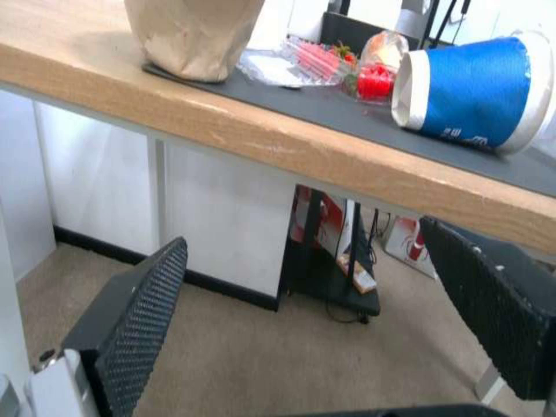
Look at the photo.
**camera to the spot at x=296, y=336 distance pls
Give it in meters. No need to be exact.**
1.03 m.

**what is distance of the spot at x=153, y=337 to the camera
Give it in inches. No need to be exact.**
4 in.

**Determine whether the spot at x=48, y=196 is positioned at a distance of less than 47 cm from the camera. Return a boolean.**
False

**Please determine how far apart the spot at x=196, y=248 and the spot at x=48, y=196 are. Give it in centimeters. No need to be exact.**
57 cm.

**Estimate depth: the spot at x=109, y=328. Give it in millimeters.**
73 mm.

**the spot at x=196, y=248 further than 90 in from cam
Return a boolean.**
False

